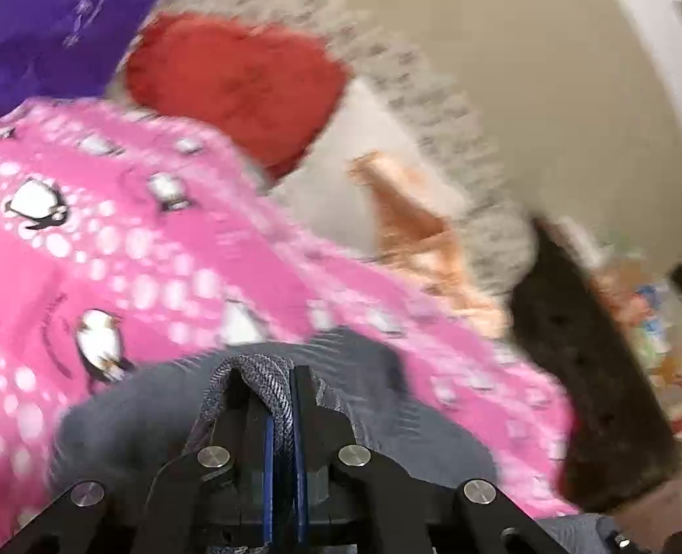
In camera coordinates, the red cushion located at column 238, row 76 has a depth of 65.3 cm.
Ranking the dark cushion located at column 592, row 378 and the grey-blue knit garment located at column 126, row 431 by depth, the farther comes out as the dark cushion.
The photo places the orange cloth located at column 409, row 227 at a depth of 77.9 cm.
